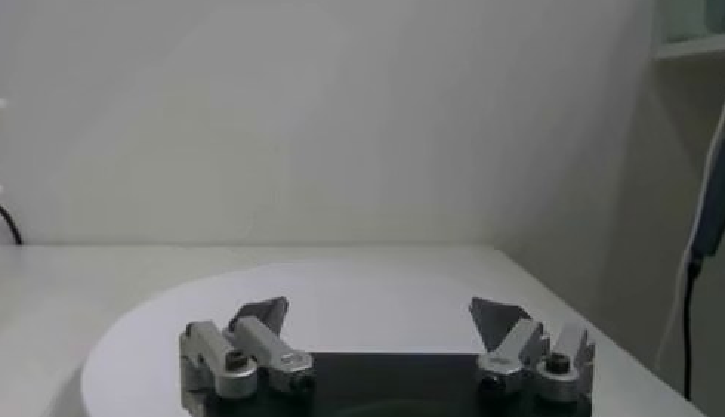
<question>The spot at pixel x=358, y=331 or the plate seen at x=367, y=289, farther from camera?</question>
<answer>The plate seen at x=367, y=289.</answer>
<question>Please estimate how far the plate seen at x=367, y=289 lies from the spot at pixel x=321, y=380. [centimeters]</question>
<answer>34.3 centimeters.</answer>
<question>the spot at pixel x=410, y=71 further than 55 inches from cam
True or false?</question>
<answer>False.</answer>
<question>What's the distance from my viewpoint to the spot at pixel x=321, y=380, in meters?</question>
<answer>0.150 meters.</answer>
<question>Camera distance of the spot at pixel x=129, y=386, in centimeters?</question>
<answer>29.8 centimeters.</answer>
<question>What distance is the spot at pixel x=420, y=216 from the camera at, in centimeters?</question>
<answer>66.5 centimeters.</answer>
